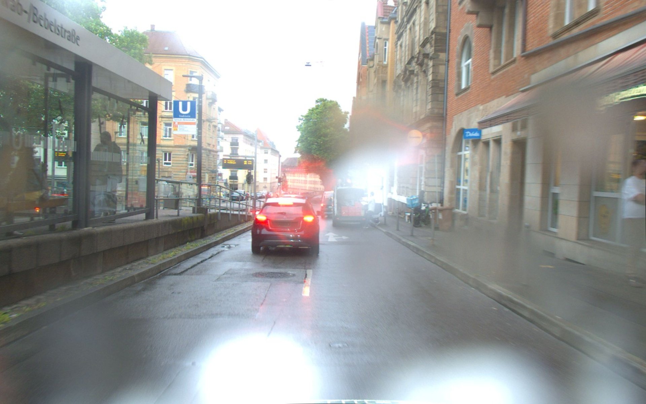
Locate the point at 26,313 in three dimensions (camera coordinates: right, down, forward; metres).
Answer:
(-3.56, 1.29, 6.42)

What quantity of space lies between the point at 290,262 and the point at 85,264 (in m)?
5.43

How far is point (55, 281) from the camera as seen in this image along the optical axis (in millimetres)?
7465

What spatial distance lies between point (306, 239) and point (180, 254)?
118 inches

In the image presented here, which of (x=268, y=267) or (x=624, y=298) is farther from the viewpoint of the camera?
(x=268, y=267)

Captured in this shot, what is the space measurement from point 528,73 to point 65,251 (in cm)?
1165

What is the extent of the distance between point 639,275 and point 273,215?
26.3ft

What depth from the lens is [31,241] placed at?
733cm

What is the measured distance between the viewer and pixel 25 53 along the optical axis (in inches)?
296

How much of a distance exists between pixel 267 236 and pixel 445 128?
15109 mm

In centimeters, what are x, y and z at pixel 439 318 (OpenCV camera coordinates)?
(146, 150, 716)

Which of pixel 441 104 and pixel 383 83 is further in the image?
pixel 383 83

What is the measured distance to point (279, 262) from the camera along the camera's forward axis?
42.7 ft

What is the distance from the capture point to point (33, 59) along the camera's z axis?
7805mm

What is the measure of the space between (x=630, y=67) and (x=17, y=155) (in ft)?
27.4

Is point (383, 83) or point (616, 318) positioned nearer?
point (616, 318)

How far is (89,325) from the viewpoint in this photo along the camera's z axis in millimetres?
6636

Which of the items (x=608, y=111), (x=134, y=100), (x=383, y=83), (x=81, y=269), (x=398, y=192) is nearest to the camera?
(x=81, y=269)

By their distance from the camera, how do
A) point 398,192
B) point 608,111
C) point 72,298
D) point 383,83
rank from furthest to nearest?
point 383,83 > point 398,192 > point 608,111 > point 72,298

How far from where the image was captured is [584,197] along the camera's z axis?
36.1ft

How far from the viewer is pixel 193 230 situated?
15383 mm

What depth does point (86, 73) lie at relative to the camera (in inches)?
329

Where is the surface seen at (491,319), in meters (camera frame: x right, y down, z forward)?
(2.16, 1.53, 7.21)
